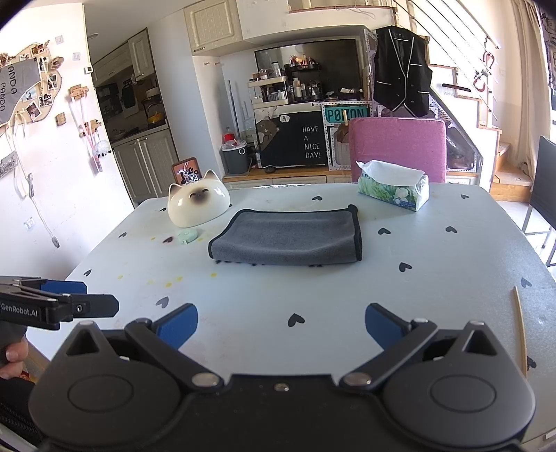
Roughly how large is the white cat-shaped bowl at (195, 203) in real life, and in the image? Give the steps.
True span ≈ 16.7 cm
Edges: (167, 211), (226, 188)
Span in the image = sqrt((226 - 167)^2 + (211 - 188)^2) = 63 px
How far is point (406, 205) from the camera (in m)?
0.550
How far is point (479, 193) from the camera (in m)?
0.569
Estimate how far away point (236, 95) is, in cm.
225.8
